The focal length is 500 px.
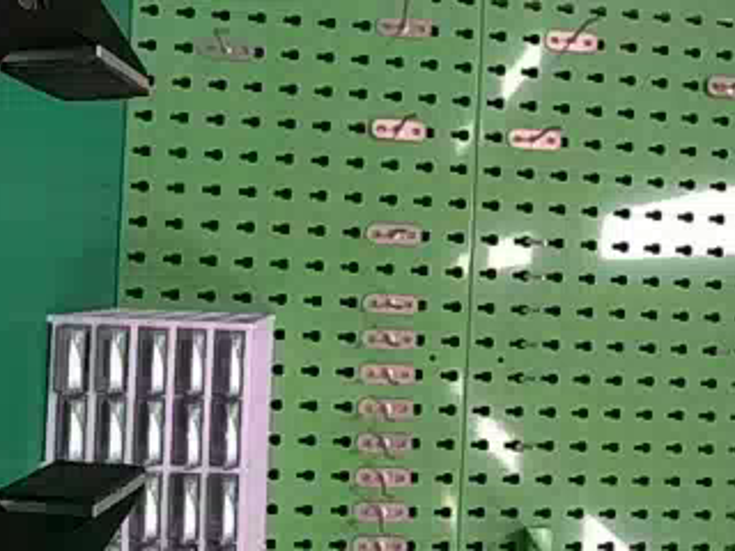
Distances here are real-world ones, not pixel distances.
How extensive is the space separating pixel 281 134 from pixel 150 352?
34.6 cm

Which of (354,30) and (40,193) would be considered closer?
(40,193)

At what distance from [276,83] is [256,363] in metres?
0.396

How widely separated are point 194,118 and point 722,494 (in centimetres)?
96.0

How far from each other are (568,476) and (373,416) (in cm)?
30.4

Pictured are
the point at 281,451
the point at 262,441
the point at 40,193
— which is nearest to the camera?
the point at 40,193

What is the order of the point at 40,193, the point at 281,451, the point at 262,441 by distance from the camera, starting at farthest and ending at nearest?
1. the point at 281,451
2. the point at 262,441
3. the point at 40,193

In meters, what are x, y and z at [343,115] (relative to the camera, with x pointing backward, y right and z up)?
(-0.712, -0.034, 0.229)

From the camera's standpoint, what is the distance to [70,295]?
0.591 m

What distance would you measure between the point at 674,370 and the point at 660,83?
0.435 meters

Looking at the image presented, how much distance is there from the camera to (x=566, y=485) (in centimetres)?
71.9

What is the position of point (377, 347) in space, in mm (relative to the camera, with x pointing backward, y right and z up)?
(-711, 16, -104)

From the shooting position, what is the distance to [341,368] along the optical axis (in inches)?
28.69

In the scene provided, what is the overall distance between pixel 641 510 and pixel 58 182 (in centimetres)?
90.8

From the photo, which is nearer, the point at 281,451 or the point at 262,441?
the point at 262,441

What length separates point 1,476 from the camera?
1.601 ft

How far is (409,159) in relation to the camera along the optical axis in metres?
0.715

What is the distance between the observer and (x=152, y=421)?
0.546 m

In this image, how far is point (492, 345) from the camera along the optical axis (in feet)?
2.359

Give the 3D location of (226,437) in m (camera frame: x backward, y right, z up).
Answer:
(-0.548, -0.155, -0.178)

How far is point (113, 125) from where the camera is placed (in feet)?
2.205

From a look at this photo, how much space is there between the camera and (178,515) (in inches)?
21.68

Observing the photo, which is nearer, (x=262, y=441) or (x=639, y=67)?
(x=262, y=441)
